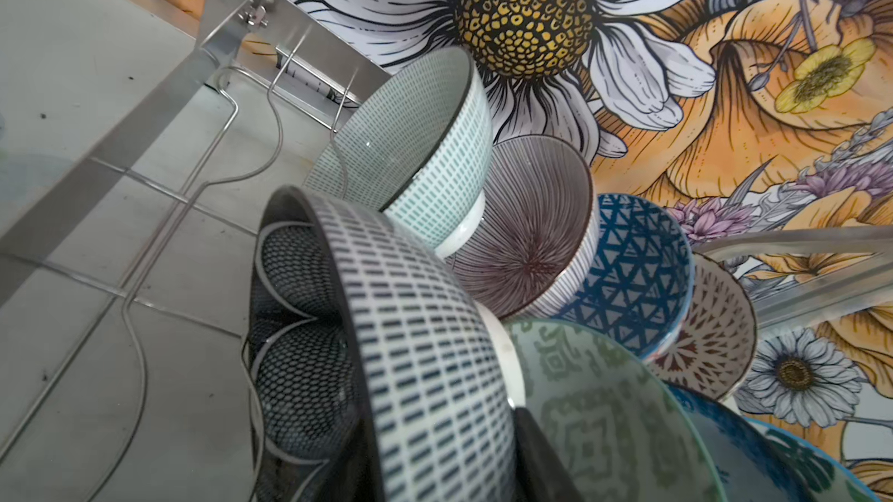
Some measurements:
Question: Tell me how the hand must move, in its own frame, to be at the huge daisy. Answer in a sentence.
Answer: It needs 2.4 inches right, 3.4 inches up and 9.7 inches forward.

